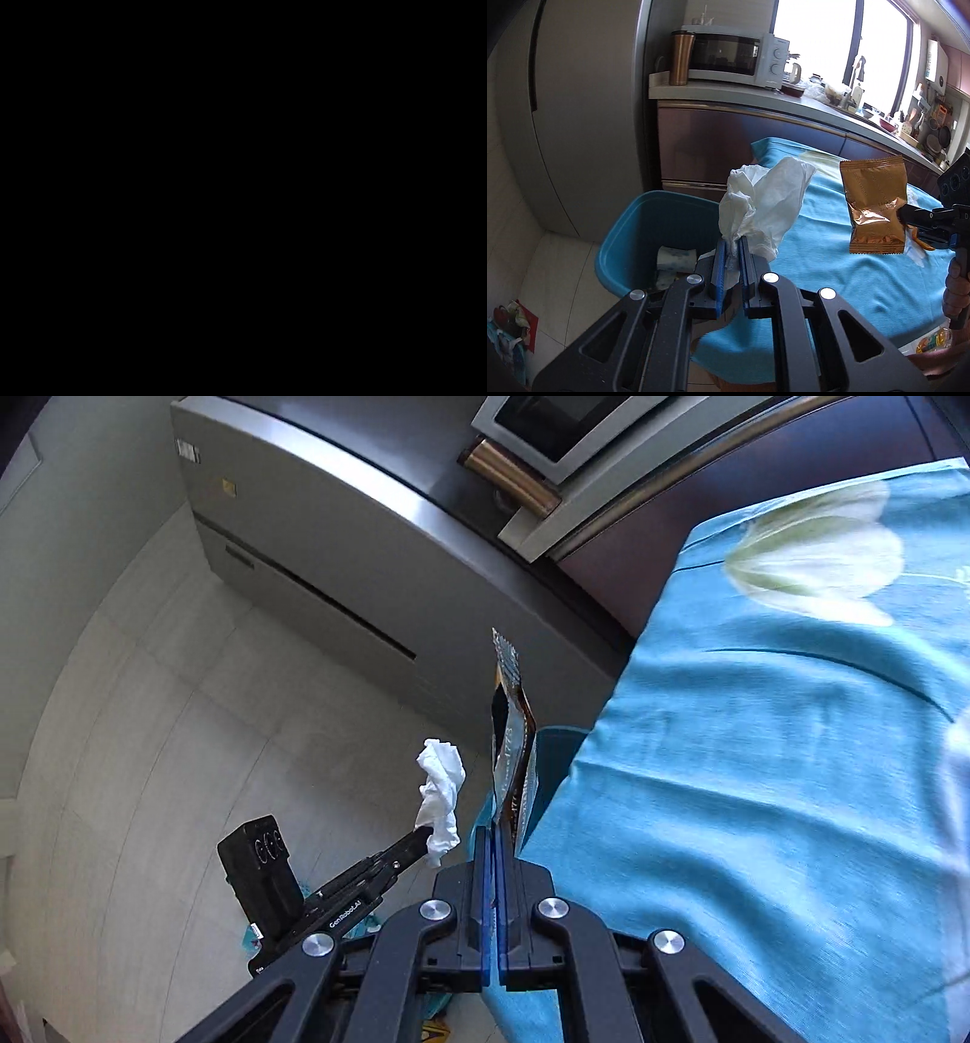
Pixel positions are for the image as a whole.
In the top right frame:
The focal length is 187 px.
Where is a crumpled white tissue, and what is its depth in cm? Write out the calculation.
Location: (764, 205)
Endpoints: (719, 206), (786, 232)
Span in pixels = sqrt((786 - 719)**2 + (232 - 206)**2) = 72 px
Real span ~ 5.3 cm
Depth = focal length * real span / span in pixels = 187 * 5.3 / 72 = 13.8 cm
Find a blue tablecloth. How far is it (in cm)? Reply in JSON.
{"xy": [834, 271], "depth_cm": 17.8}
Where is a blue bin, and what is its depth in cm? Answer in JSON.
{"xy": [629, 229], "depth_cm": 27.7}
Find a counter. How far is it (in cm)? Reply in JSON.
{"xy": [759, 96], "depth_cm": 53.3}
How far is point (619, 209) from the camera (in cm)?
67.6
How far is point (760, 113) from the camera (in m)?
0.57
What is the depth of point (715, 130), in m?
0.60
